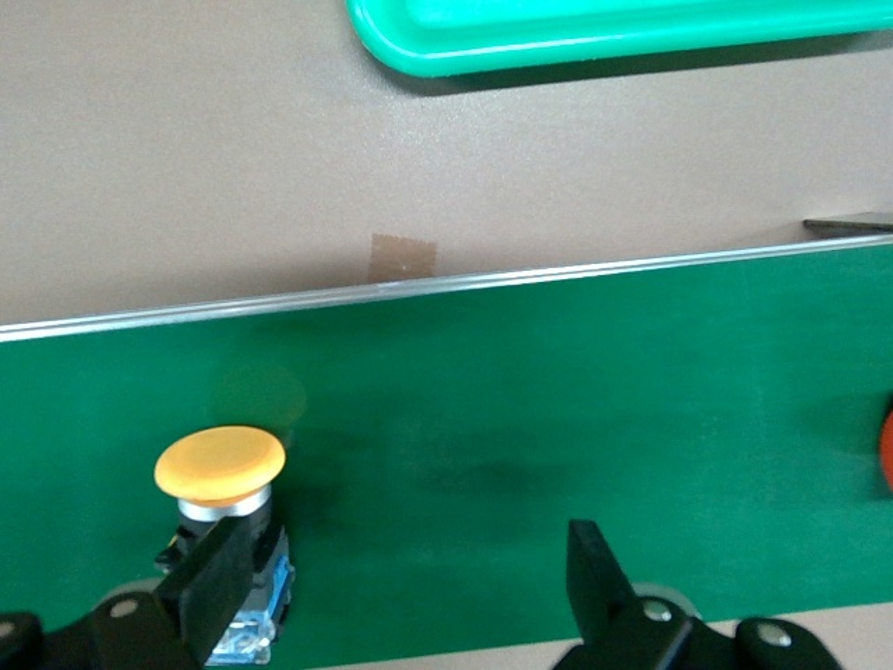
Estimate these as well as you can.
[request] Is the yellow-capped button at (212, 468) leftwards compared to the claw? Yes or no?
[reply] Yes
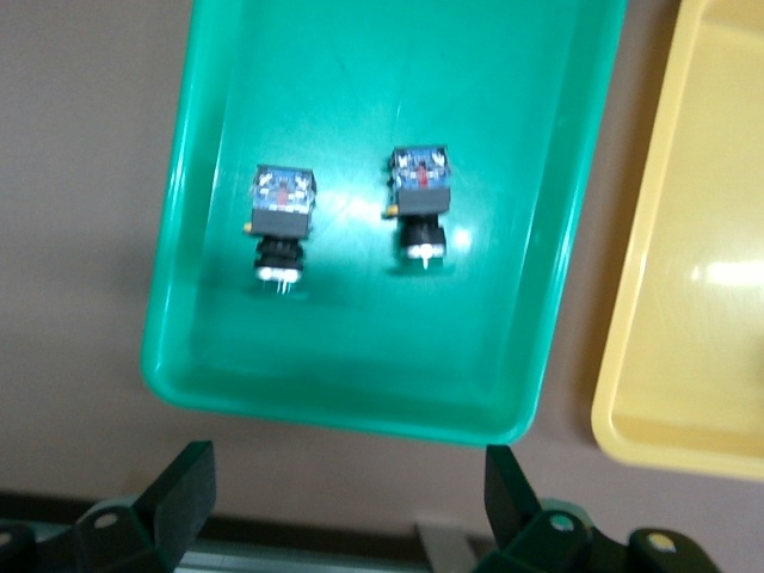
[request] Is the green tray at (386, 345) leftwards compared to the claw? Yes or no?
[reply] No
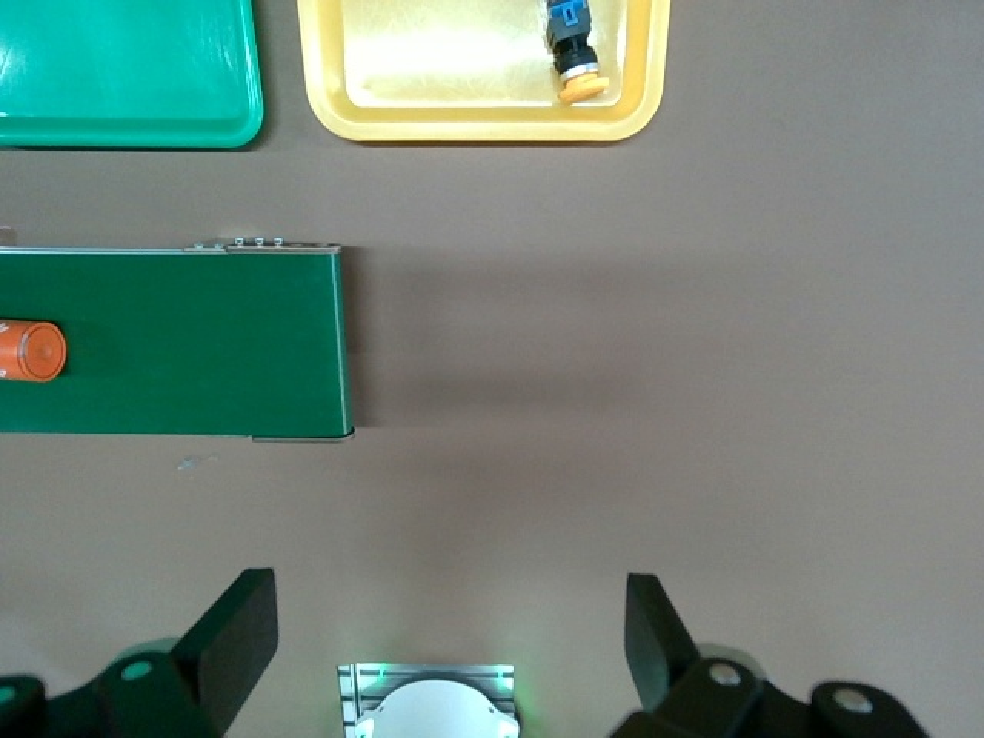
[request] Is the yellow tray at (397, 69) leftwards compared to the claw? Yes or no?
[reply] Yes
